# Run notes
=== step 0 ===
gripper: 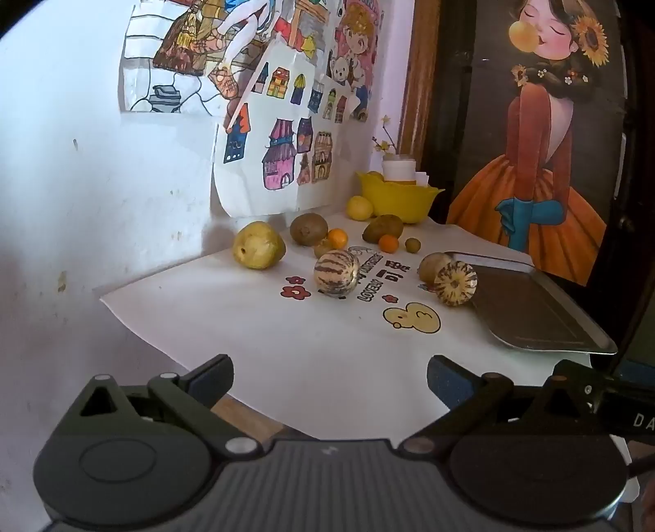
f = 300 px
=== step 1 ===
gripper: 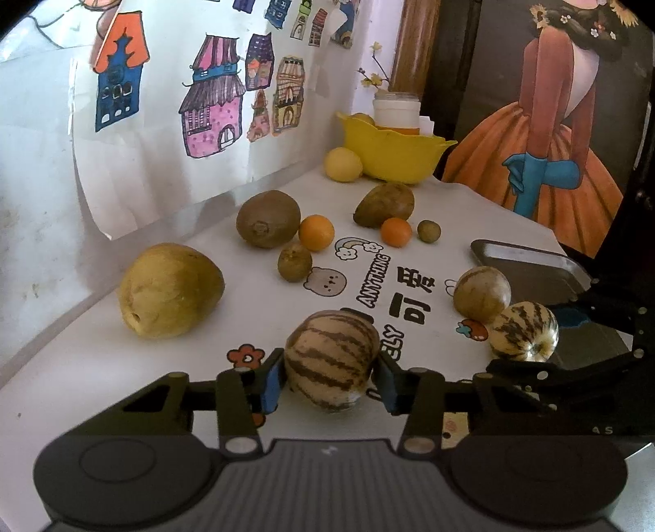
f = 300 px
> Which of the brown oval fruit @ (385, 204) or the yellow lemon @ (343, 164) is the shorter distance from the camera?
Looks like the brown oval fruit.
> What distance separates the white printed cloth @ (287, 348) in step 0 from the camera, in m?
Depth: 0.23 m.
